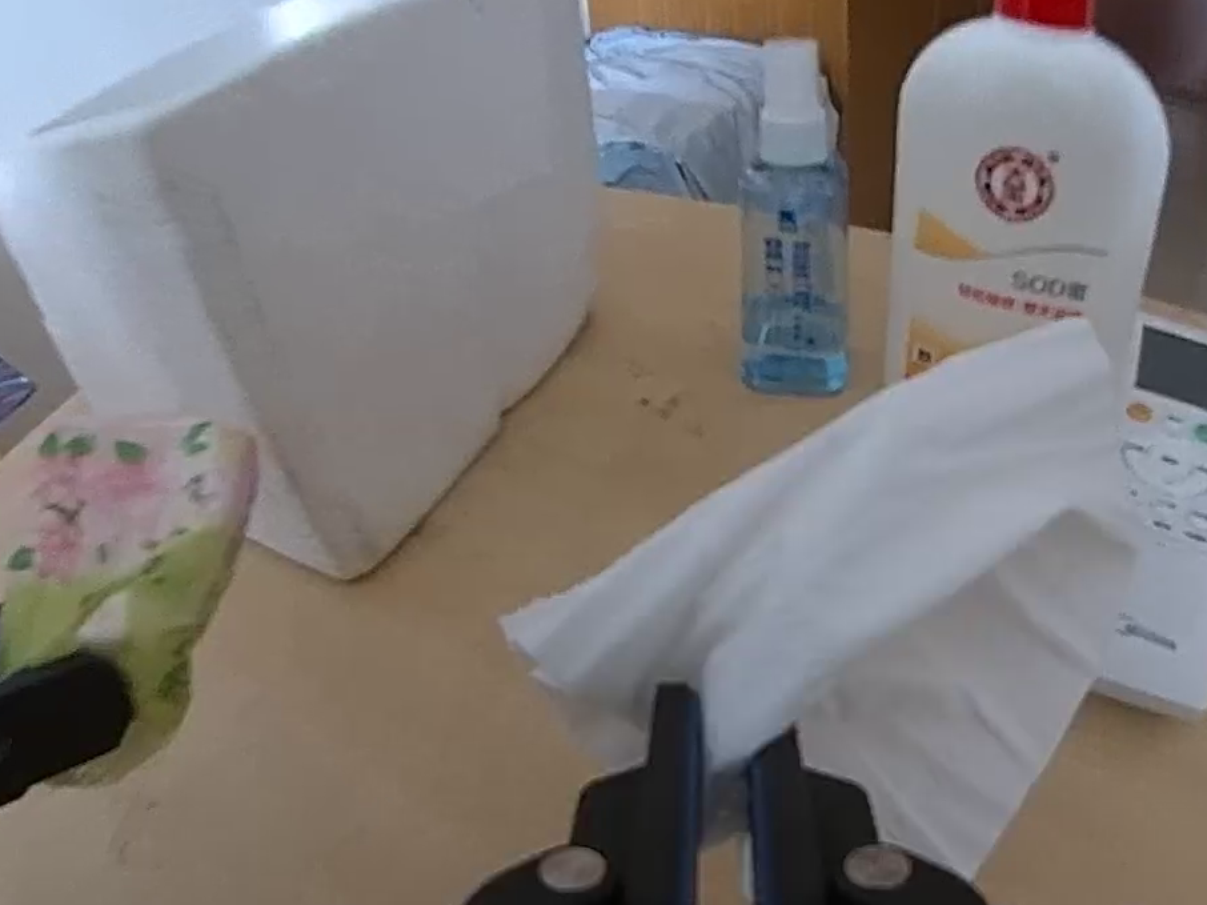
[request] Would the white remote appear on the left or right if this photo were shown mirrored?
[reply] left
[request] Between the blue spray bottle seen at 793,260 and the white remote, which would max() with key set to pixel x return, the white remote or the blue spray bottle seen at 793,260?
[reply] the white remote
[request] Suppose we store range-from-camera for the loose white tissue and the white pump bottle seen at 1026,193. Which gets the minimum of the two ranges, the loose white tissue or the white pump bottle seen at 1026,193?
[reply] the loose white tissue
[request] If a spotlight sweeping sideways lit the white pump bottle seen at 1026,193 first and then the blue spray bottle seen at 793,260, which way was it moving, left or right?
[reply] left
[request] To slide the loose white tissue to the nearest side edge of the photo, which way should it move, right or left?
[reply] right
